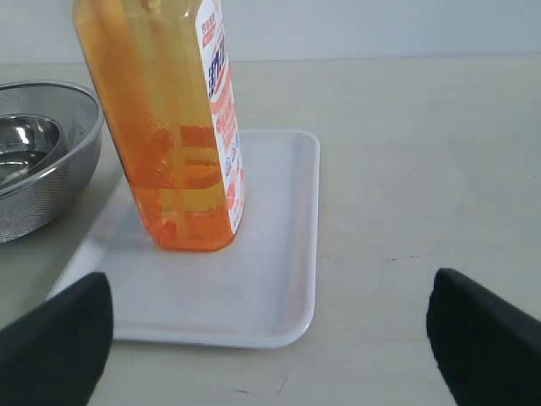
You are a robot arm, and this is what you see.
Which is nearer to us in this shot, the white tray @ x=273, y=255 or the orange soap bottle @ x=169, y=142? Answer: orange soap bottle
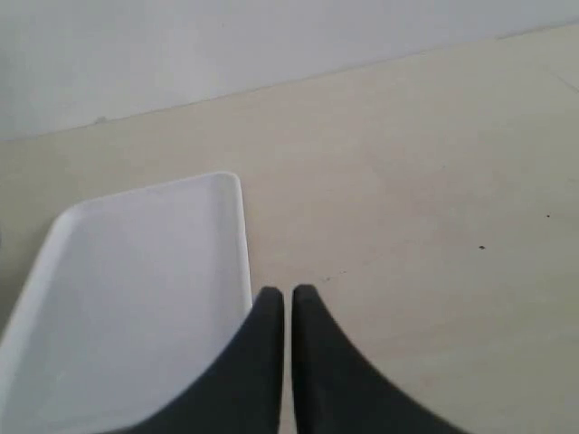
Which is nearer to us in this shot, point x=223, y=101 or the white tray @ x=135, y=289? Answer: white tray @ x=135, y=289
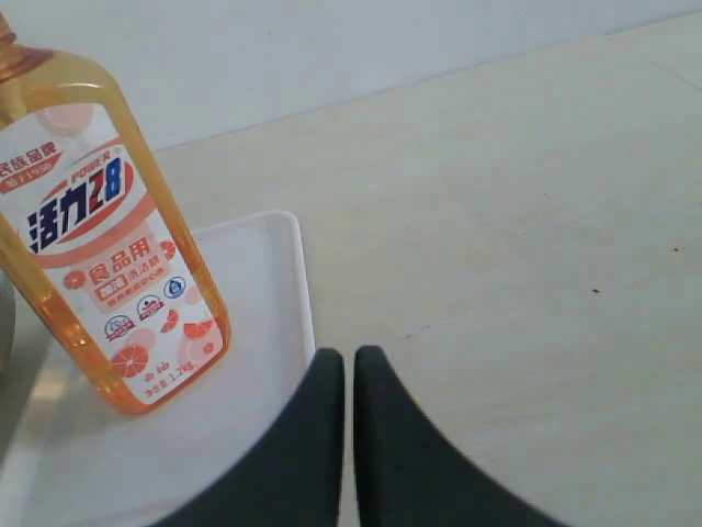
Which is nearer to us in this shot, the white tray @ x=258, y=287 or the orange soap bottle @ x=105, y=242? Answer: orange soap bottle
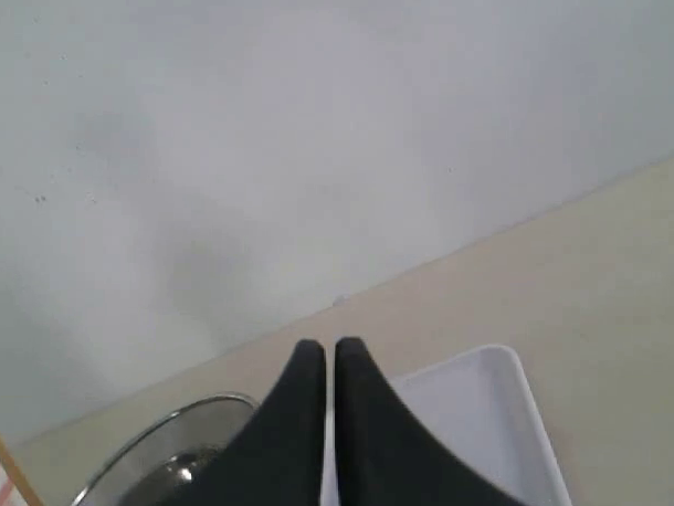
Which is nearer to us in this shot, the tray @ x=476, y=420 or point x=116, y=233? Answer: tray @ x=476, y=420
